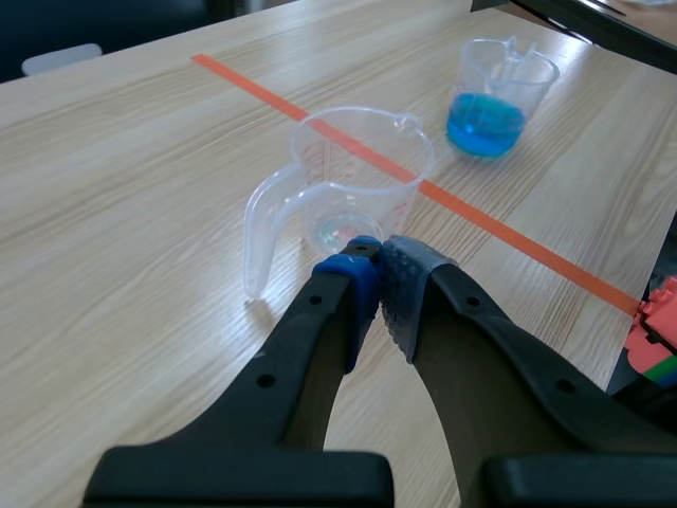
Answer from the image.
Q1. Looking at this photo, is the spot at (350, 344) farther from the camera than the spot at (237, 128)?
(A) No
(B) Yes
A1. (A)

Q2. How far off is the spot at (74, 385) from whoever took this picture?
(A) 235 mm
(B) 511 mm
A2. (A)

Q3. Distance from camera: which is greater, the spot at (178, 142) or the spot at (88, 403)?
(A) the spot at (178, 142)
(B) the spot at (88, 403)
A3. (A)

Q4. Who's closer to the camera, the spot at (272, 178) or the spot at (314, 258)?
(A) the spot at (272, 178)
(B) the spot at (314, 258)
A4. (A)

